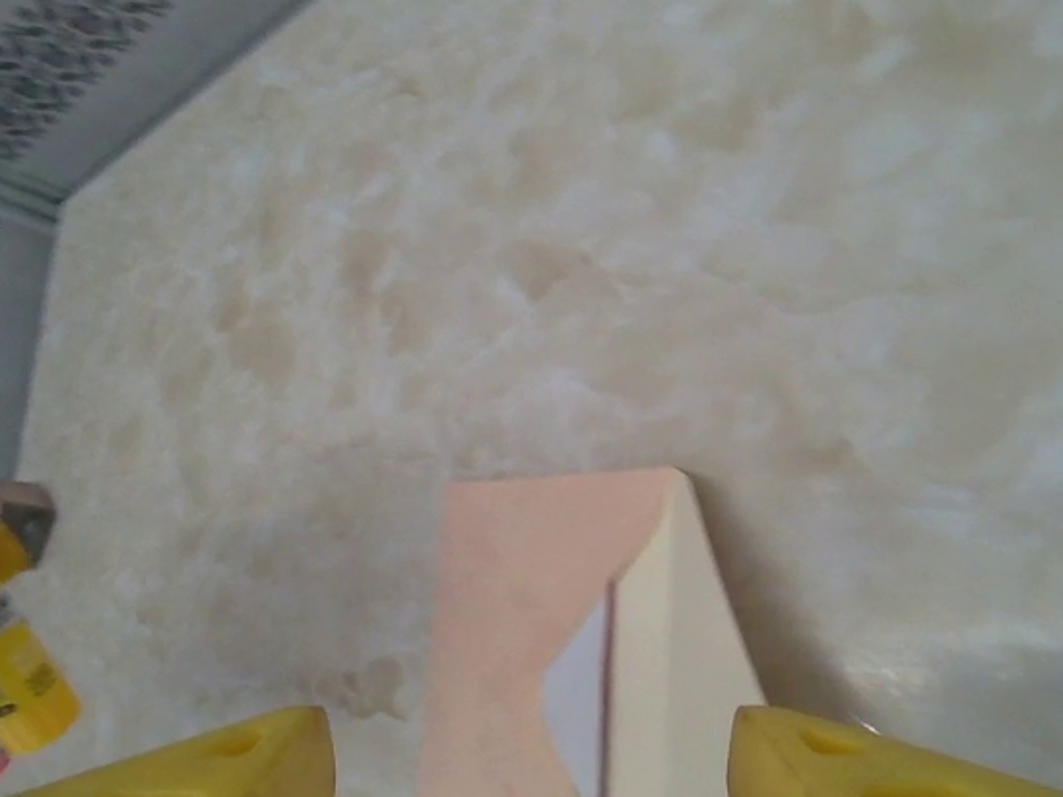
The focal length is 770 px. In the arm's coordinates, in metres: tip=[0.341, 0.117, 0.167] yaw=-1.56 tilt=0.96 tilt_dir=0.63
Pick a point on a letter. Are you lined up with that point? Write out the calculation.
Letter: at (582, 706)
Spot straight below the gripper: (891, 702)
Error right in the picture ≈ -0.102 m
Error up in the picture ≈ -0.003 m
Picture right, in the arm's axes = (cos(yaw), sin(yaw)) = (cos(-1.56), sin(-1.56)) = (0.011, -1.000)
Picture up, in the arm's axes = (-sin(yaw), cos(yaw)) = (1.000, 0.011)
Move = error right * picture right + error up * picture up = -0.102 * (0.011, -1.000) + (-0.003) * (1.000, 0.011) = (-0.004, 0.102) m
Target = tip + move = (0.341, 0.117) + (-0.004, 0.102) = (0.337, 0.219) m
Distance to move = sqrt((-0.004)^2 + 0.102^2) = 0.102 m
Lined up (within 0.02 m)? 0.102 >= 0.02, so no
